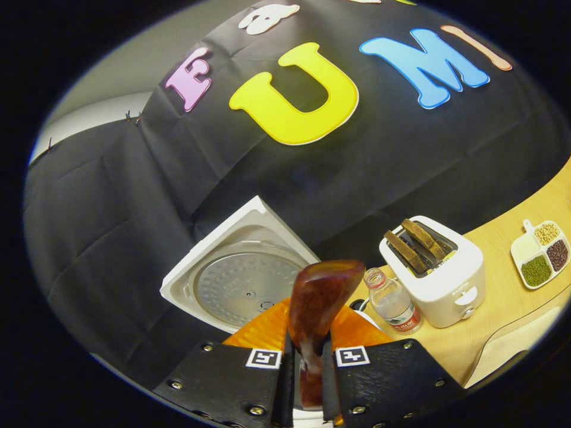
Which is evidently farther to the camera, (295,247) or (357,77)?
(357,77)

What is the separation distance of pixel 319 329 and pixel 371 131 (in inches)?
18.80

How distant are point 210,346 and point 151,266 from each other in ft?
3.35

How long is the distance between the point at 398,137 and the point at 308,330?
0.49 m

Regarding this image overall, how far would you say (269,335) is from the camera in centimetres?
8.5

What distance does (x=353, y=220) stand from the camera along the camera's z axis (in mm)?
512

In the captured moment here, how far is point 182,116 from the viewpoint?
56.6cm

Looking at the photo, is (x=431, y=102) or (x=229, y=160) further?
(x=229, y=160)

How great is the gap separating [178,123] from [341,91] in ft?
1.95

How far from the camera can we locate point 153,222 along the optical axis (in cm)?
68.4

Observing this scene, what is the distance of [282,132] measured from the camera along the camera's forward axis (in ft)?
1.54

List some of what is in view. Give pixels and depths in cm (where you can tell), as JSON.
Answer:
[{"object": "bottle", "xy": [392, 302], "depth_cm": 21.6}, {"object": "tray", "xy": [543, 261]}, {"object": "toaster", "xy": [441, 279], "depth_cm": 17.3}]

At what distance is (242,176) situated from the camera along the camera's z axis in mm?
574

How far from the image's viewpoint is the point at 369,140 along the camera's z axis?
40.9 centimetres

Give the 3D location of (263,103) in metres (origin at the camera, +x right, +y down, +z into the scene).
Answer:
(-0.071, -0.348, 0.447)

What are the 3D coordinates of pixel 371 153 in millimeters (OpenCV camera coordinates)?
(210, -175, 421)

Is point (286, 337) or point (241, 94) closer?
point (286, 337)

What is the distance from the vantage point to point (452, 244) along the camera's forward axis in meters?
0.20
